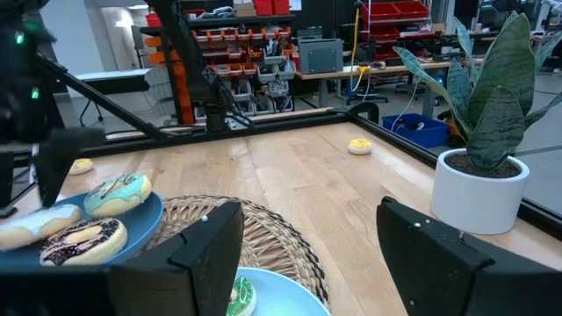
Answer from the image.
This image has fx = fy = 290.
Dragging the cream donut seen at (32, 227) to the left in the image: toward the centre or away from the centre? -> away from the centre
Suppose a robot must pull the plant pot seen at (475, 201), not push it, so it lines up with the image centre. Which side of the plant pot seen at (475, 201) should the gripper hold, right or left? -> left
